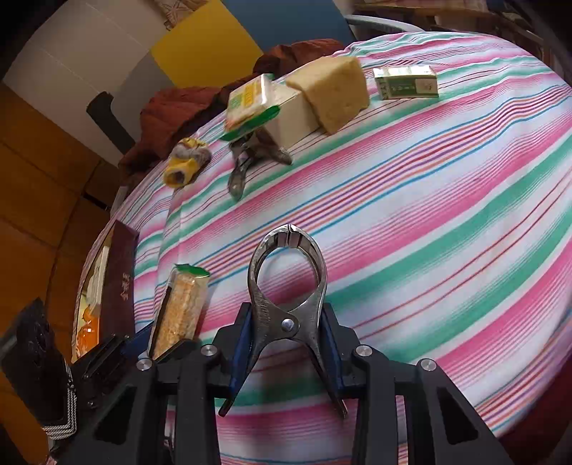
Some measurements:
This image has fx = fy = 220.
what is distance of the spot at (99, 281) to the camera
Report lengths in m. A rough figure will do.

0.22

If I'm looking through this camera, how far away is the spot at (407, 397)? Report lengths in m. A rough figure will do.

0.06

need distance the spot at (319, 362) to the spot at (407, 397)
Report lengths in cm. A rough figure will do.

4

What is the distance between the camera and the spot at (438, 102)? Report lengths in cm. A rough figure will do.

15

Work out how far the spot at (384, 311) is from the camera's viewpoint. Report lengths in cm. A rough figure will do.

11

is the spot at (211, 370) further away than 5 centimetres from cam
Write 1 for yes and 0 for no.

1

